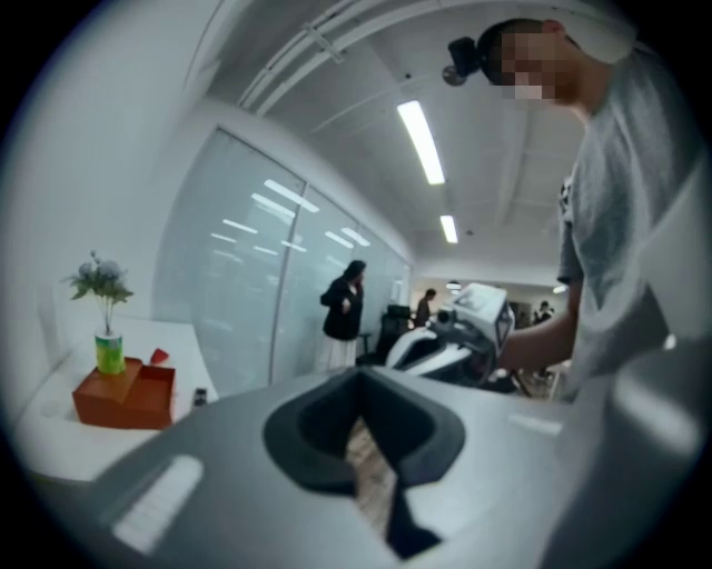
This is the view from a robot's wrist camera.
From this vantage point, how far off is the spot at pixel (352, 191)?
It's roughly 93.0 inches from the lens.
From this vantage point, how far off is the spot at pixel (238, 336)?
It's roughly 50.4 inches from the lens.
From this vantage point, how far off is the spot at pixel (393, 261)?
It's roughly 145.5 inches from the lens.
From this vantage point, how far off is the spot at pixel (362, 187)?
It's roughly 100.1 inches from the lens.
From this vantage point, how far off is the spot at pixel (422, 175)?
It's roughly 102.3 inches from the lens.
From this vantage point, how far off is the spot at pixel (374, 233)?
It's roughly 115.8 inches from the lens.
